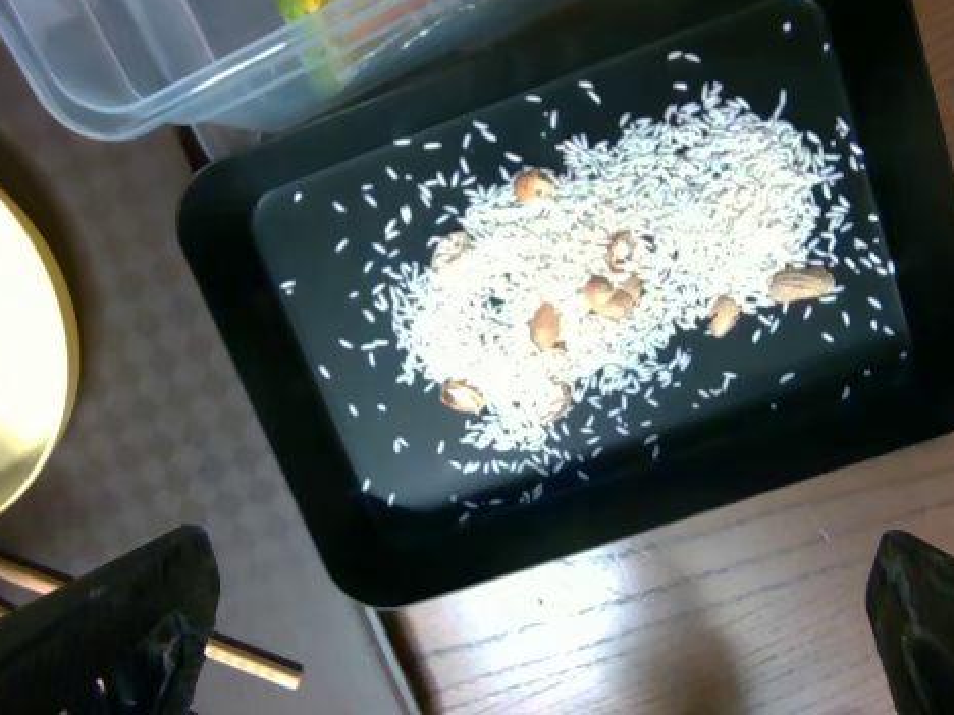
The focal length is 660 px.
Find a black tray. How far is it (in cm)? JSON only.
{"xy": [469, 528], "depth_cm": 30.1}
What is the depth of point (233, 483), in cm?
30.2
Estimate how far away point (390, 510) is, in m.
0.30
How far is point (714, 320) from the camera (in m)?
0.28
